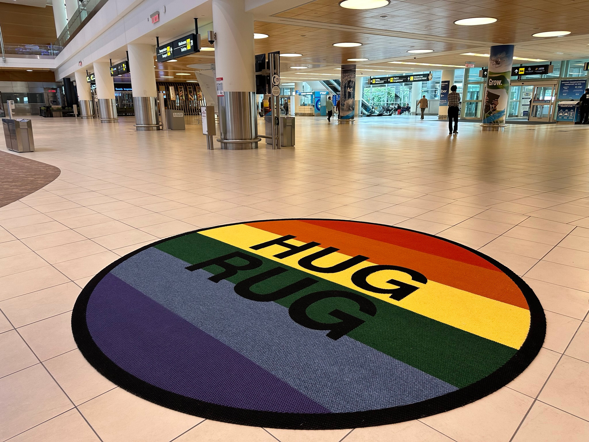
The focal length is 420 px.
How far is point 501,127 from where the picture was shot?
52.2 ft

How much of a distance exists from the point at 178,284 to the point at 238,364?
98 centimetres

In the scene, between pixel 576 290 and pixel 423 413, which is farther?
pixel 576 290

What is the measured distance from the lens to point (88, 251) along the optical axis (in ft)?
10.8

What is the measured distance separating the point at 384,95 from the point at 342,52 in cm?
2411

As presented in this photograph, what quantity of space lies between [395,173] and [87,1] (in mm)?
20525

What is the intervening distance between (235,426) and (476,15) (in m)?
12.0

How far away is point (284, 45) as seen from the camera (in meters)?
15.6

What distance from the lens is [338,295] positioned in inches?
96.3

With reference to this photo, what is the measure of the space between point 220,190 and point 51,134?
13315mm

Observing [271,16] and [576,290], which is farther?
[271,16]

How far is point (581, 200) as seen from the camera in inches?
191

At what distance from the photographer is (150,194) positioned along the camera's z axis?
17.5ft

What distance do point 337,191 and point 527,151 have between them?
6533mm

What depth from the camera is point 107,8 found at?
17031 millimetres

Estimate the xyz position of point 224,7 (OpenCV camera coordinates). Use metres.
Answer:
(-1.55, -4.71, 9.23)

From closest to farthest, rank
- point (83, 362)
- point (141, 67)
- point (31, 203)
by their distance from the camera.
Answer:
point (83, 362), point (31, 203), point (141, 67)

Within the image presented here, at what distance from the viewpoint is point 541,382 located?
173 centimetres

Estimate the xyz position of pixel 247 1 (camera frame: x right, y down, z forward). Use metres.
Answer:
(-1.04, -4.89, 9.29)

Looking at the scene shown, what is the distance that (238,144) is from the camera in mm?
10188

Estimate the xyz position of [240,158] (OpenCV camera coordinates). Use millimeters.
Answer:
(-1129, -1322, 8781)

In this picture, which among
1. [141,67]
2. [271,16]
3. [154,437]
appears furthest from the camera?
[141,67]

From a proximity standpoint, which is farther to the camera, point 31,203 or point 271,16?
point 271,16
